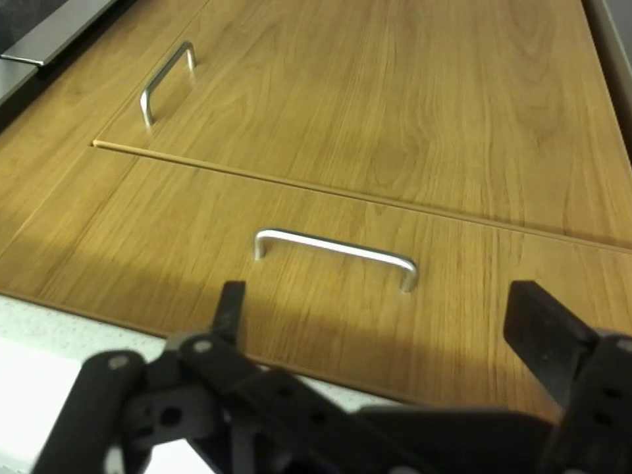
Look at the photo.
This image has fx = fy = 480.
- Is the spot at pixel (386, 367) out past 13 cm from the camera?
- yes
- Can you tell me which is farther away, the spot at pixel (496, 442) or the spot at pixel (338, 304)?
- the spot at pixel (338, 304)
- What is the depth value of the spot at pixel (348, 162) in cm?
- 41.5 cm
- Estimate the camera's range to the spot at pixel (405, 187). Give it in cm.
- 40.0 cm
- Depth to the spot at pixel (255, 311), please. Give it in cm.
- 30.7 cm
